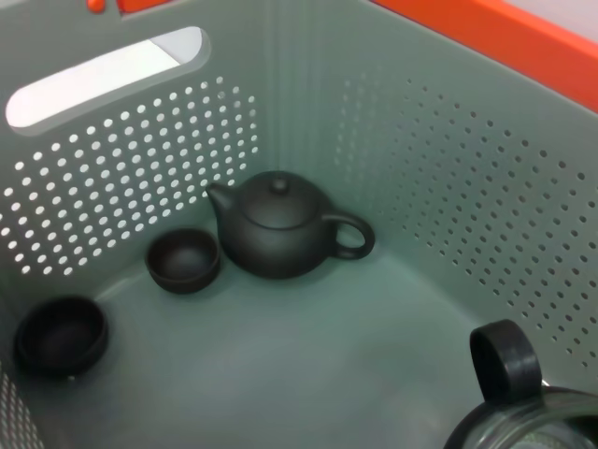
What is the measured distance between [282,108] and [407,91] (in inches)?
3.82

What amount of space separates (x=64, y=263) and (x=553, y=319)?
293mm

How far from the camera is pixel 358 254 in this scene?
0.406 meters

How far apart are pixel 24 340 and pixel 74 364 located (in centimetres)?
3.5

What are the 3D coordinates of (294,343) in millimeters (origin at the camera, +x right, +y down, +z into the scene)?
(-6, 75, 363)

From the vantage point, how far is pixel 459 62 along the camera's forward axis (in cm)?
28.8

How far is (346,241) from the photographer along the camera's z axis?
0.422 m

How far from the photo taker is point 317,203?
1.297 ft

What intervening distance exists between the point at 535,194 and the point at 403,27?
0.111m

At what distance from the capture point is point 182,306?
0.380m

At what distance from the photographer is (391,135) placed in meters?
0.347

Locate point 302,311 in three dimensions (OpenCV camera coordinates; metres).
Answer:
(-0.002, 0.057, 0.380)

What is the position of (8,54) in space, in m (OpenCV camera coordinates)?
(-0.134, -0.078, 0.258)

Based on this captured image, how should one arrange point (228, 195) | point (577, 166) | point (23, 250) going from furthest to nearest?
point (228, 195), point (23, 250), point (577, 166)

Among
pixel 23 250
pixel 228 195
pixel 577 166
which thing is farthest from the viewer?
pixel 228 195

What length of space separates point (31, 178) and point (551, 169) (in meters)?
0.266

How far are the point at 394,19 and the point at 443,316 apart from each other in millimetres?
193

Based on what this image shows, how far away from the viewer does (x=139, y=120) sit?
0.328m

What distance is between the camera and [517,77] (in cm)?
27.0

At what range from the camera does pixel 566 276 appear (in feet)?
1.000

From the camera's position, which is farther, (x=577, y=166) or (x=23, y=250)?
(x=23, y=250)

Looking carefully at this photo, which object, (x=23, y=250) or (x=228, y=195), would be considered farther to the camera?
(x=228, y=195)
